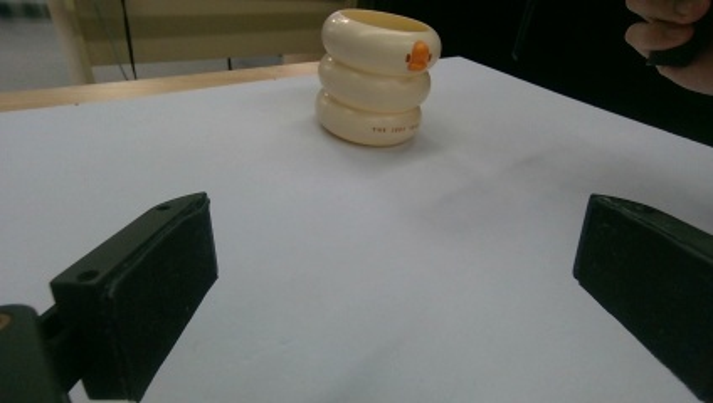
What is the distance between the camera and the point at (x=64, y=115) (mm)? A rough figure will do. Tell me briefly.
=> Roughly 299 mm.
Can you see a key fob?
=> Nope.
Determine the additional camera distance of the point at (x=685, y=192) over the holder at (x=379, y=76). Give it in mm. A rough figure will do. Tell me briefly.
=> 57 mm farther.
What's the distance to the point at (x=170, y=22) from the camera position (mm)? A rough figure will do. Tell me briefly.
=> It's roughly 1362 mm from the lens.
